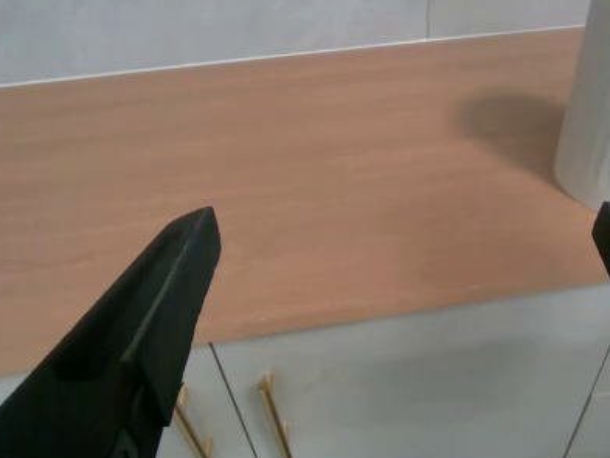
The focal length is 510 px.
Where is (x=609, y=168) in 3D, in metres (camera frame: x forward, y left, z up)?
(0.424, -0.276, 0.056)

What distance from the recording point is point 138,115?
2.384 ft

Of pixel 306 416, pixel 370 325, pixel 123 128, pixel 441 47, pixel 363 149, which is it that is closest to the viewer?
pixel 370 325

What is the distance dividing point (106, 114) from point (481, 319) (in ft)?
1.922

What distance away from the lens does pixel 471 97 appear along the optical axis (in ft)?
2.214

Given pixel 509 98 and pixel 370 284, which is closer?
pixel 370 284

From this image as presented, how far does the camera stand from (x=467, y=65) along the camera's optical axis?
76.1 cm

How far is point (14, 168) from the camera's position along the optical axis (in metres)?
0.644

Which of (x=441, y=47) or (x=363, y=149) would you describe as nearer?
(x=363, y=149)

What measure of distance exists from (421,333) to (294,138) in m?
0.311

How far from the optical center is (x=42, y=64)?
0.865 meters

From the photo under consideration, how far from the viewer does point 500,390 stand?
1.693 ft

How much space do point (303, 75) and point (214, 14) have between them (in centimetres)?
17.4

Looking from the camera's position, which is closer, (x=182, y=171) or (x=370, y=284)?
(x=370, y=284)

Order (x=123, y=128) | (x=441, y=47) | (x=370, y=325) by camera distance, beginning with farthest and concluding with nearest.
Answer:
(x=441, y=47) → (x=123, y=128) → (x=370, y=325)

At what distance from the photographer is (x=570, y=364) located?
0.497m

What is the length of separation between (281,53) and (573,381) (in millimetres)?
672

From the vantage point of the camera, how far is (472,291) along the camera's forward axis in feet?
1.296

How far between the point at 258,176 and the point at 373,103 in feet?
0.715

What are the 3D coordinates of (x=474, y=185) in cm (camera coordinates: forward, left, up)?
(50.8, -17.7, 4.6)

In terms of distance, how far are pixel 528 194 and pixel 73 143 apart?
556mm

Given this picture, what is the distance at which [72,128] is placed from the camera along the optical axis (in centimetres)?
72.0

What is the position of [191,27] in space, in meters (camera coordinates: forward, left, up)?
(0.835, 0.176, 0.320)
